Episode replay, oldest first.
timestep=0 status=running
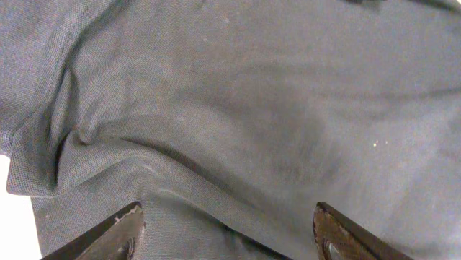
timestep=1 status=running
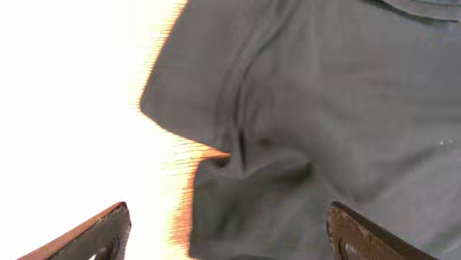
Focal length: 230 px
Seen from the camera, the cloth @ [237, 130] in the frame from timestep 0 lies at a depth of 20 centimetres.
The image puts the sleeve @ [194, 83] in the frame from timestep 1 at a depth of 18 centimetres.
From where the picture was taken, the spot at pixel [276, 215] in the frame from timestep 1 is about 21 centimetres away.
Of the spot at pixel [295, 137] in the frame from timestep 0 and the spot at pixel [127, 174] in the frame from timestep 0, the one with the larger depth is the spot at pixel [295, 137] in the frame from timestep 0.
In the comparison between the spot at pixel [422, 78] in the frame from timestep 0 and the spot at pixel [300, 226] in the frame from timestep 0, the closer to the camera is the spot at pixel [300, 226] in the frame from timestep 0.
